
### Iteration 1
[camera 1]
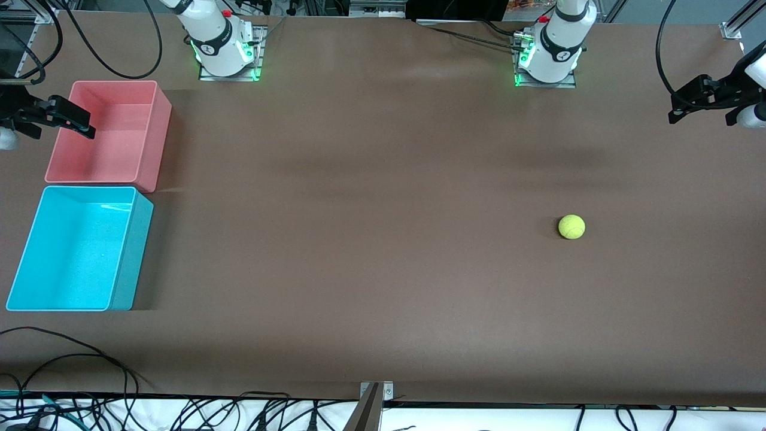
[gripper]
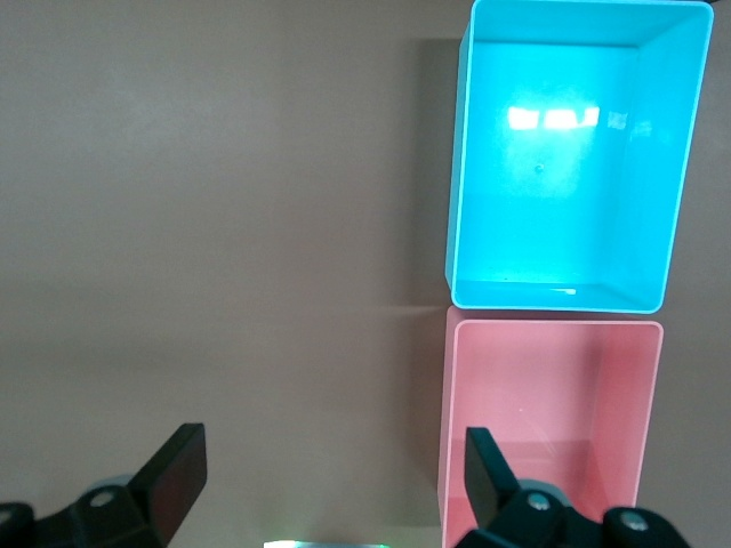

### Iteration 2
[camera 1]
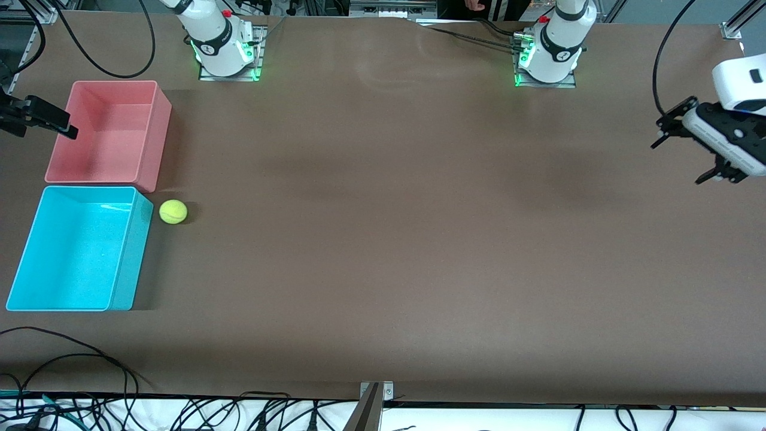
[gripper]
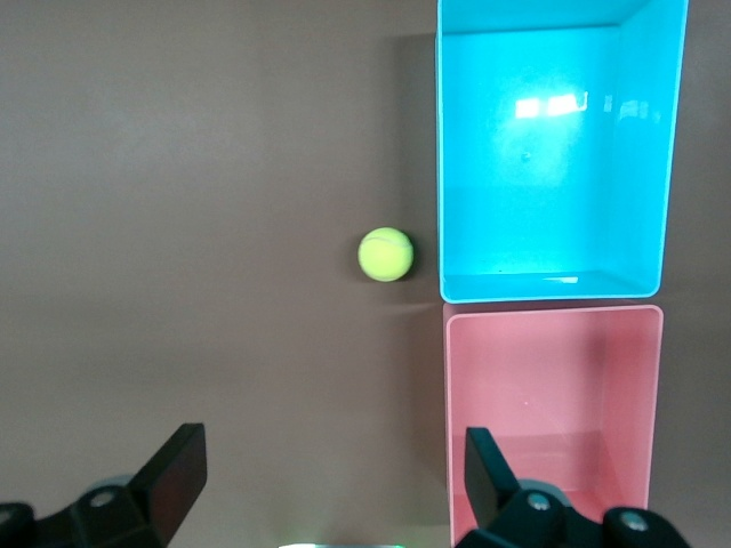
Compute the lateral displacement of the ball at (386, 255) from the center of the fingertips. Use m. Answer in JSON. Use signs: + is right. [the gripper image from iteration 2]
{"right_m": 0.036}
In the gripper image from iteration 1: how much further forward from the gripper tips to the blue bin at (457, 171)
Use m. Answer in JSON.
{"estimate_m": 0.355}
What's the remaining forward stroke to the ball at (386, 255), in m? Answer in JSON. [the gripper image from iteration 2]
{"estimate_m": 0.370}
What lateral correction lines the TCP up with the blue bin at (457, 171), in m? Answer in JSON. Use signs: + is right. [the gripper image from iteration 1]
{"right_m": 0.115}
